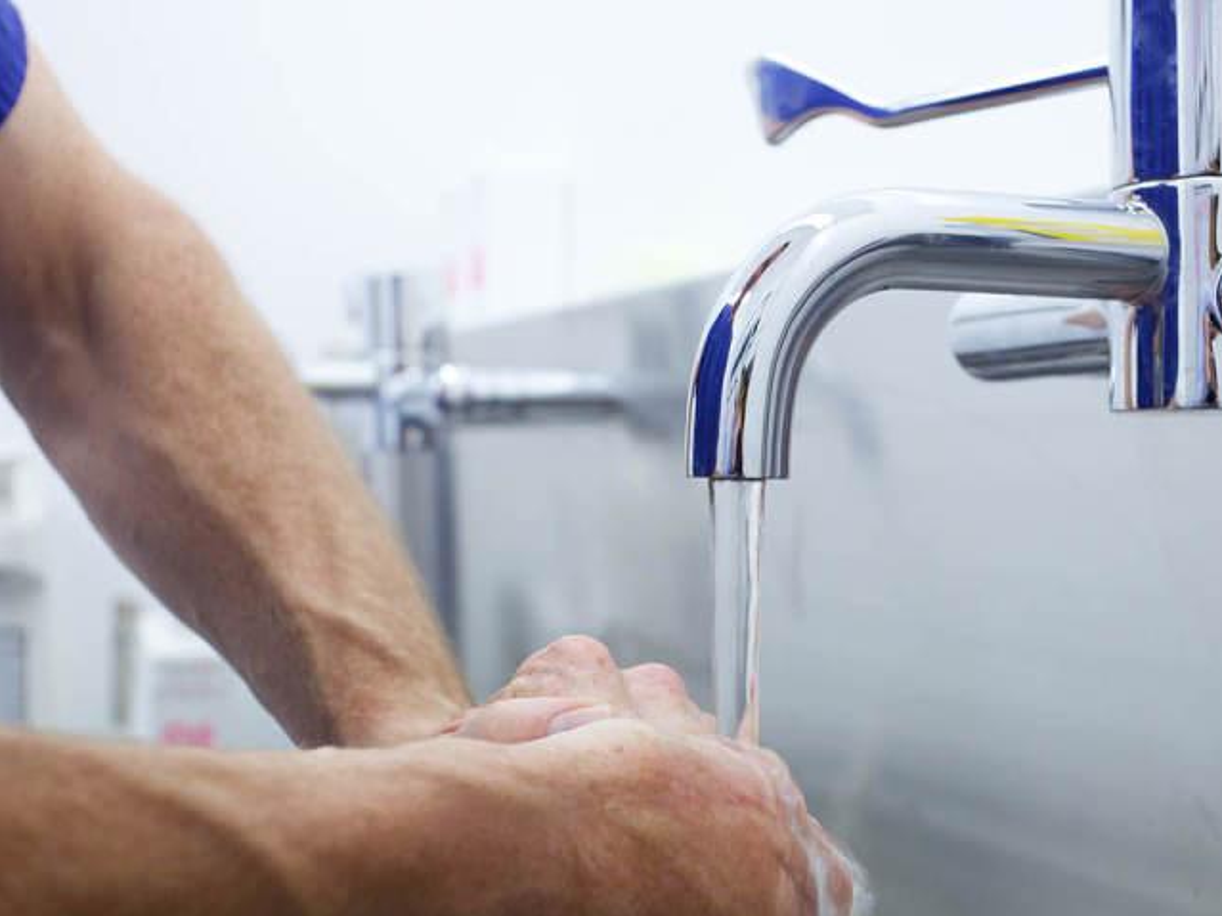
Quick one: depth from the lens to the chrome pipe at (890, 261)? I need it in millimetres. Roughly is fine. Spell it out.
Seven hundred fifty-five millimetres.

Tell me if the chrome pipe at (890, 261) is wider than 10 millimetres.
Yes.

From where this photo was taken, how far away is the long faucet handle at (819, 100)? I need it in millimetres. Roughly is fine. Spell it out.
Eight hundred thirty-seven millimetres.

